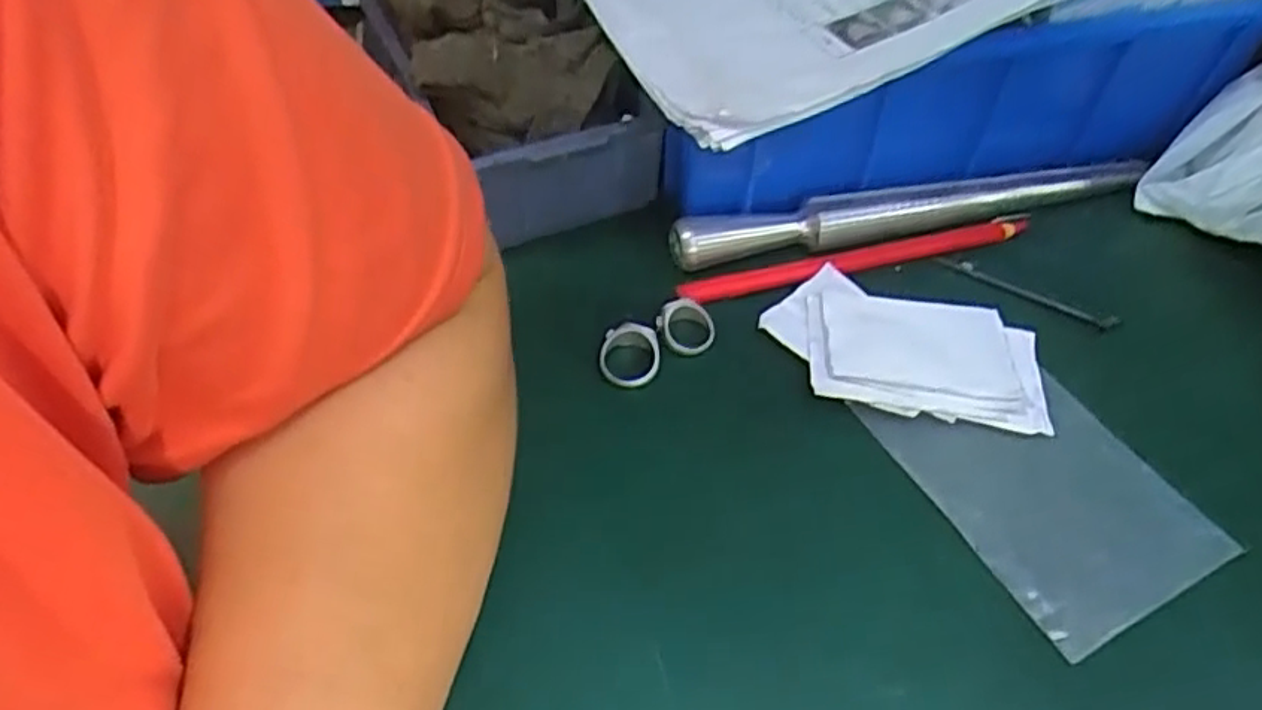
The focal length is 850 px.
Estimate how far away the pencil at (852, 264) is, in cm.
36.4
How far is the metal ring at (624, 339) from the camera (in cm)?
32.8
